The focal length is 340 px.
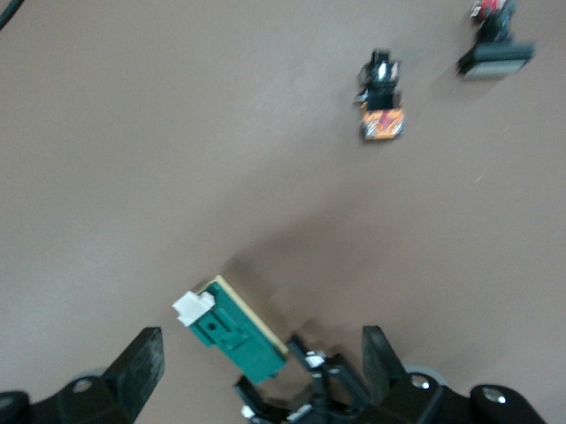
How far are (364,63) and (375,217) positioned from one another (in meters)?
0.152

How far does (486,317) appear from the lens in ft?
1.229

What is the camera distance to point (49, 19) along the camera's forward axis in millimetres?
329

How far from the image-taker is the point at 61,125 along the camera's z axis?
0.349 meters

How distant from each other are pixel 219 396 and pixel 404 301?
0.246m

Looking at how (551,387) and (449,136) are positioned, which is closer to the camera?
(449,136)

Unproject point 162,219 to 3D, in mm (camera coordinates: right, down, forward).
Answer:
(-131, 6, 365)

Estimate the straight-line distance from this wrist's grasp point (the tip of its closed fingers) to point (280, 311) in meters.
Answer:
0.224

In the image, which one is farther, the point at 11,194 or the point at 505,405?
the point at 11,194

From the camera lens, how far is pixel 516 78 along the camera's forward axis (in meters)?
0.320

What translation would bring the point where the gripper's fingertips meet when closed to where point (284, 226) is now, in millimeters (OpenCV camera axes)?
(10, -46, 197)

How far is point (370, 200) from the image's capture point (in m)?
0.352

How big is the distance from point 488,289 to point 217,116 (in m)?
0.340

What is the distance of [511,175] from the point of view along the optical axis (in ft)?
1.117

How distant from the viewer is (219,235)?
366 mm

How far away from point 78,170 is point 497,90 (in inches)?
16.87

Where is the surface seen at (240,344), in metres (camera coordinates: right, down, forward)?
(-0.047, 0.138, 0.359)

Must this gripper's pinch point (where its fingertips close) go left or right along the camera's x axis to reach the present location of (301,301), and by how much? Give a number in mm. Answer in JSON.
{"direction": "right", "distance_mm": 29}

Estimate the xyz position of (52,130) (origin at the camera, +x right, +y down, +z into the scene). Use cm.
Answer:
(-24.1, -8.6, 35.1)

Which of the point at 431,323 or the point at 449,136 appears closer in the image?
the point at 449,136

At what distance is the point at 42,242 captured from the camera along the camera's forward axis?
377 millimetres

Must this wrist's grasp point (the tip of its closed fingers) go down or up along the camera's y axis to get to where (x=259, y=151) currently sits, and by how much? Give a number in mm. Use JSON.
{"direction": "up", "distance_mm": 122}

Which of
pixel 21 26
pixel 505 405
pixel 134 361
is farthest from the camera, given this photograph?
pixel 21 26

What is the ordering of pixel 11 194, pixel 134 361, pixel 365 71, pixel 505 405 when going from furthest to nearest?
1. pixel 11 194
2. pixel 365 71
3. pixel 134 361
4. pixel 505 405

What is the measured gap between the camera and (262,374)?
0.369 metres

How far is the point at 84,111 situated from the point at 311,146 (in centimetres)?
23.4

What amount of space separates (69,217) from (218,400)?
0.899 feet
